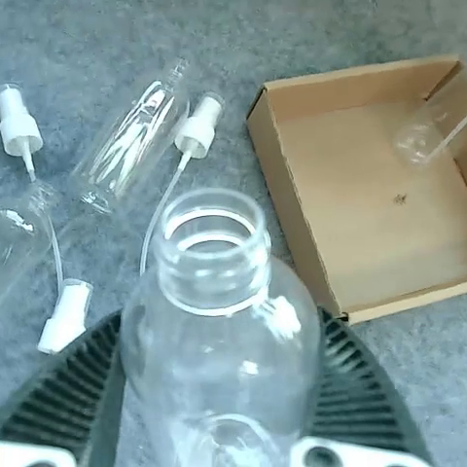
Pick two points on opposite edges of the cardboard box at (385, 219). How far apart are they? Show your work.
Physical span ~ 15.9 cm
Endpoints: (360, 66), (401, 311)
Apparent span = sqrt((401 - 360)**2 + (311 - 66)**2) = 248 px
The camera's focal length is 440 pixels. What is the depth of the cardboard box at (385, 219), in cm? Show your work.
Depth = focal length * physical span / apparent span = 440 * 15.9 / 248 = 28.2 cm
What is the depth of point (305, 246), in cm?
25.9
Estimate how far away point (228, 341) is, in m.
0.097
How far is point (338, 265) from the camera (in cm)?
28.6
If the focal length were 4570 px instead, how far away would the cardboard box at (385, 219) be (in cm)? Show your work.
Depth = focal length * physical span / apparent span = 4570 * 15.9 / 248 = 293.0 cm
